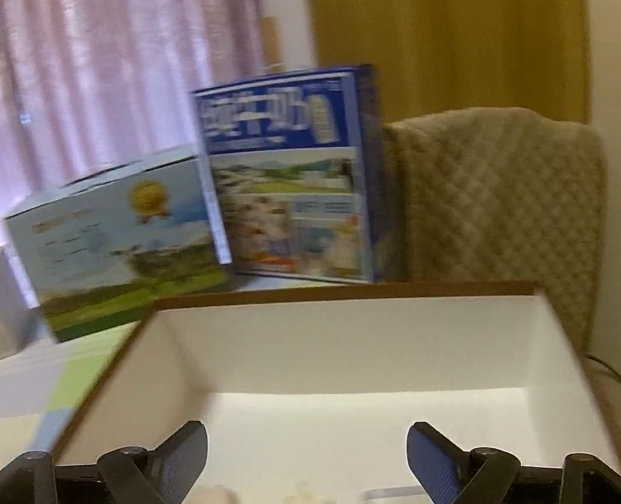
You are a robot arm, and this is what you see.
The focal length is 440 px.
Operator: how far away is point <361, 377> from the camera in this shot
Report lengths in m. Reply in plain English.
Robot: Around 0.392 m.
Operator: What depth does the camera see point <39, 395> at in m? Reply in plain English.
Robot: About 0.458 m.
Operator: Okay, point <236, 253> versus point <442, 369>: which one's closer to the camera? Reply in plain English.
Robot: Point <442, 369> is nearer the lens.
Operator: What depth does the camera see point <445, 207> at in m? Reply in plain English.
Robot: The camera is 0.657 m from point <445, 207>.
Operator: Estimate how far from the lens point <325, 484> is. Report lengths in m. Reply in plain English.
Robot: Close to 0.317 m.
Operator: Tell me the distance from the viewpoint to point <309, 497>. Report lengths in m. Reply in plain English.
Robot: About 0.258 m.
